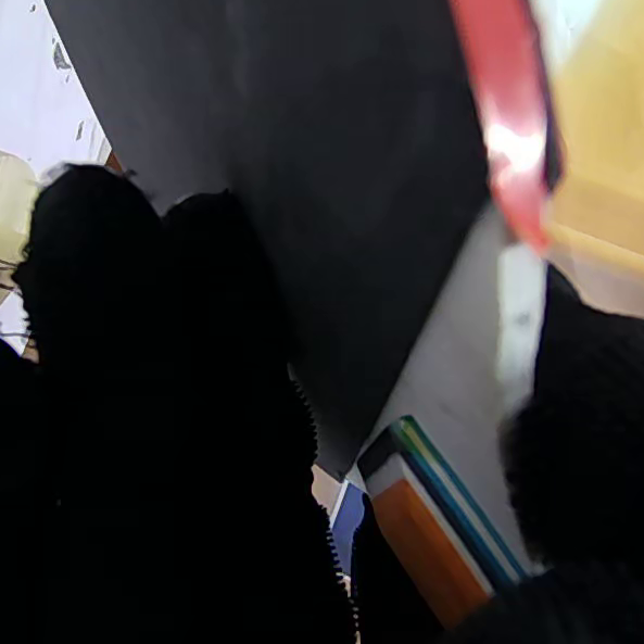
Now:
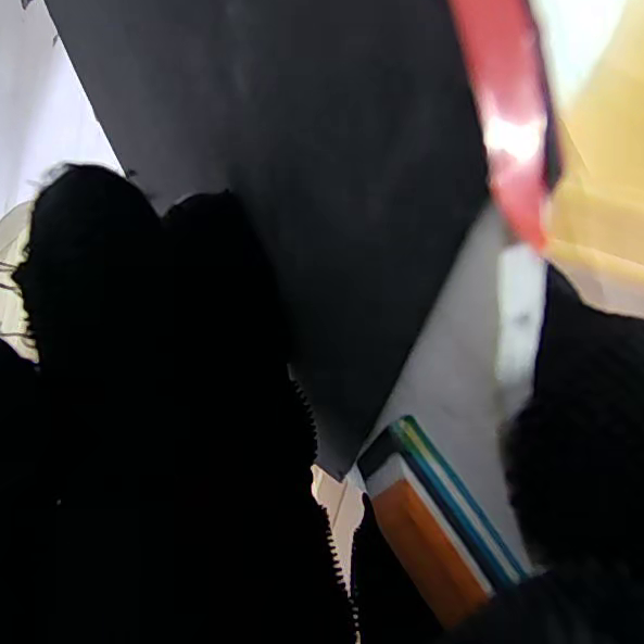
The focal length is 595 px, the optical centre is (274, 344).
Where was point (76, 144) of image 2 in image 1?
[34, 84]
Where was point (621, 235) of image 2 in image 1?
[596, 214]
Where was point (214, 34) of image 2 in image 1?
on the gripper
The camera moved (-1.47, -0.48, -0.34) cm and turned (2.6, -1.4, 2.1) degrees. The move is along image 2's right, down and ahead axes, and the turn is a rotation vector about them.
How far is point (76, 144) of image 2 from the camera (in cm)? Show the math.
Match in image 1: (34, 84)
Lens distortion: small
Without the rotation = (34, 84) rotated by (-2.6, 1.4, -2.1) degrees = (46, 126)
Shift in x = 46 - 76 = -30 px
Pixels from centre = 46 - 274 = -228 px
Depth = (focal length * move right - pixels from centre * move ahead) / shift = (595 * (-1.47) - (-228) * (-0.34)) / (-30) = (-874.65 - 77.52) / (-30) = -952.17 / (-30) = 31.7 cm
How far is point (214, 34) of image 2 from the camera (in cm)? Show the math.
Match in image 1: it moves with the camera, so can't triangulate
Depth by eye: about 9.0 cm
